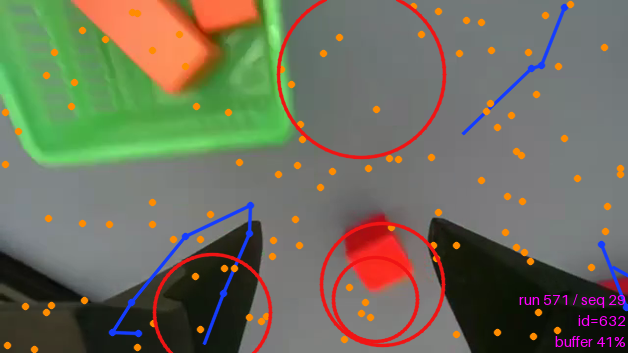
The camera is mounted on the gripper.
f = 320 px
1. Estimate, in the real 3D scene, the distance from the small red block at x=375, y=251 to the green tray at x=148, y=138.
That's roughly 13.4cm.
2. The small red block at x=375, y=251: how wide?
Close to 3.3cm.
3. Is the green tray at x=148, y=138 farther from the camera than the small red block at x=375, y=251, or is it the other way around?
Probably the small red block.
